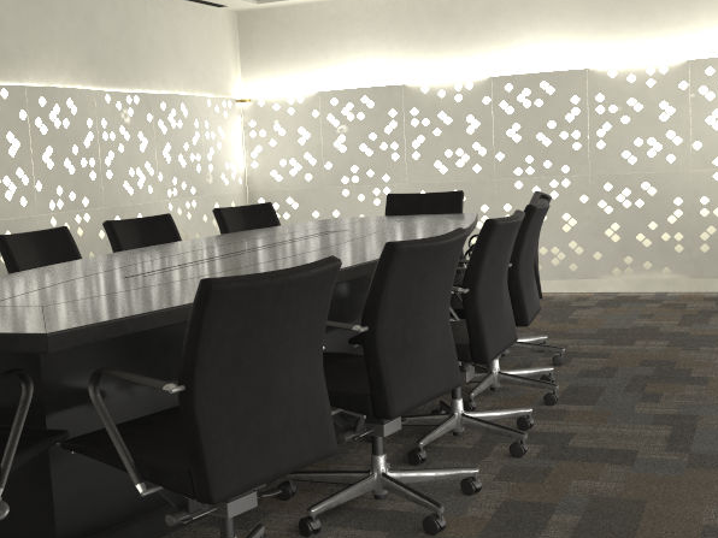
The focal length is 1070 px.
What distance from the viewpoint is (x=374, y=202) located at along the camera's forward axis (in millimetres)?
7411

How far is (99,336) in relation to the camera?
219cm

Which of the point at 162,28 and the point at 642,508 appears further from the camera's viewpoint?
the point at 162,28

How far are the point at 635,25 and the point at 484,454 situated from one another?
161 inches

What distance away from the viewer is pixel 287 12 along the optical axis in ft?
24.5

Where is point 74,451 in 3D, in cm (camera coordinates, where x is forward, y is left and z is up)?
(229, 62, -40)

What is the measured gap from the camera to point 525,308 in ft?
12.9

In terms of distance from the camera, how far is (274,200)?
24.6ft

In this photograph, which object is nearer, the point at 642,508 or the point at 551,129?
the point at 642,508

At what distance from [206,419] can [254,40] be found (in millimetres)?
5857

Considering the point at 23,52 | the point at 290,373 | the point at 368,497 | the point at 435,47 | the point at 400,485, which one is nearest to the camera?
the point at 290,373

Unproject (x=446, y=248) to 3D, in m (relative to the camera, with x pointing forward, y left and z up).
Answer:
(2.78, -0.22, 0.05)

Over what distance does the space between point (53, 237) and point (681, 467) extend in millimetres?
2453

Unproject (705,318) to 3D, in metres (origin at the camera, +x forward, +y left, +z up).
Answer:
(5.75, -1.83, -0.26)

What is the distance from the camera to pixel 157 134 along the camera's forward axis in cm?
647

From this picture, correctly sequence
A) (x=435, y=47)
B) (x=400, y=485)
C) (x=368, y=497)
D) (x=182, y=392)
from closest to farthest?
(x=182, y=392)
(x=400, y=485)
(x=368, y=497)
(x=435, y=47)

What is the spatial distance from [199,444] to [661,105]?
5277 mm

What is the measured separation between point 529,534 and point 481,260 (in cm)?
90

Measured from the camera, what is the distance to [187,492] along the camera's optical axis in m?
2.09

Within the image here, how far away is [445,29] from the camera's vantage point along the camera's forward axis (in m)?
7.10

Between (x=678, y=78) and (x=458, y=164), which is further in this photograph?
(x=458, y=164)

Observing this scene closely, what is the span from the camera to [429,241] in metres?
2.70

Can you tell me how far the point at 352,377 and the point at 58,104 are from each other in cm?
332
